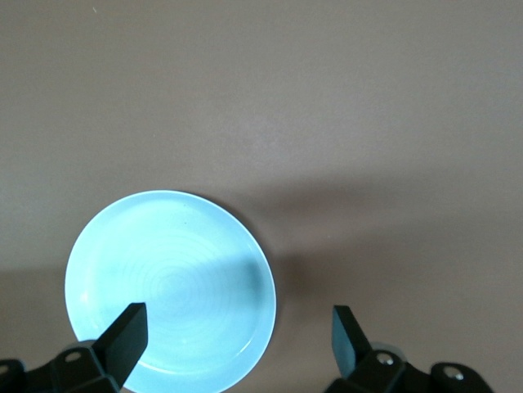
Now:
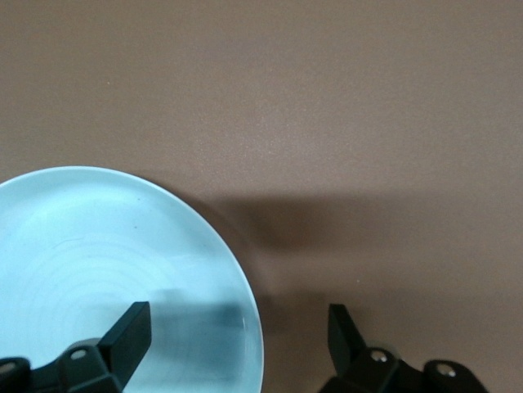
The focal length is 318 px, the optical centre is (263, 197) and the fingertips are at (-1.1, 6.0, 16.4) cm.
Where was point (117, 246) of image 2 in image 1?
[175, 236]
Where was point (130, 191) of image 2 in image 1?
[178, 201]
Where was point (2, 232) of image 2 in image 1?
[103, 240]
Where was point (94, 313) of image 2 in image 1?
[168, 279]
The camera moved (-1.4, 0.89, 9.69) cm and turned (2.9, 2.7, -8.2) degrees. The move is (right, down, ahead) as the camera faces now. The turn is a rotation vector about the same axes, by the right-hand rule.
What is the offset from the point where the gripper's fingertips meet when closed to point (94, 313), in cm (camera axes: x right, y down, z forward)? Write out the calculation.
In image 1: (168, 279)
Lens distortion: small
With the camera's turn undone = (168, 279) rotated by (-2.9, -2.7, 8.2) degrees = (138, 282)
Disparity in x = 138 − 94 = 44 px
Pixels from centre = 138 − 263 = -125 px
Depth = (focal length × move right − pixels from centre × move ahead) ÷ disparity = (318 × (-1.4) − (-125) × 9.69) ÷ 44 = (-445.2 − (-1211.25)) ÷ 44 = 766.05 ÷ 44 = 17.4 cm
Right of the camera ≈ -9.4 cm
Down from the camera ≈ 6.4 cm
Offset = (right, down, depth) − fingertips = (-9.4, 6.4, 17.4) − (-1.1, 6.0, 16.4) = (-8.3, 0.4, 1.0) cm
Between the fingers? no
